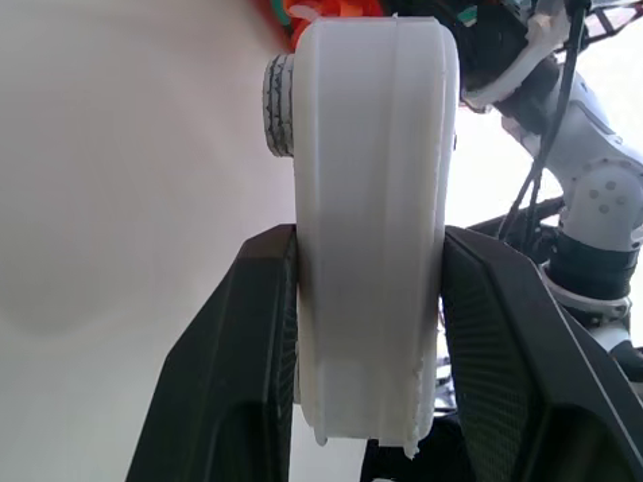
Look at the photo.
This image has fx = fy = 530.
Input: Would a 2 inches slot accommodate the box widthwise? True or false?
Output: true
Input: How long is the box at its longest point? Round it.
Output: It's 3 inches long.
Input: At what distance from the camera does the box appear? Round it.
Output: Approximately 3 inches.
